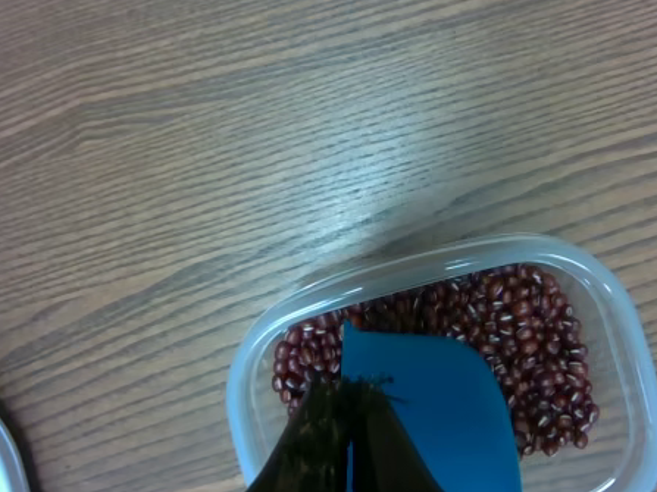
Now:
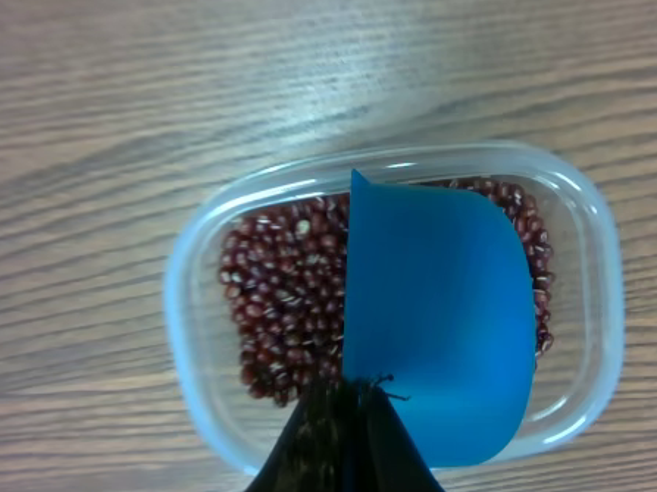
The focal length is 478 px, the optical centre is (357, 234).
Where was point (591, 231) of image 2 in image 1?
[607, 303]
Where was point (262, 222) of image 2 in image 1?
[307, 330]
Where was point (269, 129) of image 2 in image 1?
[305, 242]
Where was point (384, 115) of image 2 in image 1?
[405, 214]
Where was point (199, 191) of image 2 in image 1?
[249, 305]
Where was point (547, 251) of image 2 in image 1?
[575, 325]
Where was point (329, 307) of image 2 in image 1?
hidden
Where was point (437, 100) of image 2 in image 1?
[451, 194]
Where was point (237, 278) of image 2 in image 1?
[289, 383]
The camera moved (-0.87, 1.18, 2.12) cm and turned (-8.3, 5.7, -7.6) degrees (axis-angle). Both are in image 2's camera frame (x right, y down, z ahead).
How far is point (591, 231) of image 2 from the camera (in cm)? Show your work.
Match in image 1: (607, 303)
Lens distortion: small
Without the rotation = (607, 303) rotated by (8.3, -5.7, 7.6) degrees = (540, 259)
Parallax in x = 540 − 591 = -51 px
Pixels from centre = 540 − 357 = 183 px
Depth = (focal length × move right − pixels from centre × move ahead) ÷ parallax = (478 × (-0.87) − 183 × 2.12) ÷ (-51) = (-415.86 − 387.96) ÷ (-51) = -803.82 ÷ (-51) = 15.8 cm
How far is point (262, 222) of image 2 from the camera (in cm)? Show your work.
Match in image 1: (307, 330)
Lens distortion: small
Without the rotation = (307, 330) rotated by (8.3, -5.7, 7.6) degrees = (252, 250)
Parallax in y = 250 − 222 = 28 px
Pixels from centre = 250 − 234 = 16 px
Depth = (focal length × move down − pixels from centre × move ahead) ÷ parallax = (478 × 1.18 − 16 × 2.12) ÷ 28 = (564.04 − 33.92) ÷ 28 = 530.12 ÷ 28 = 18.9 cm
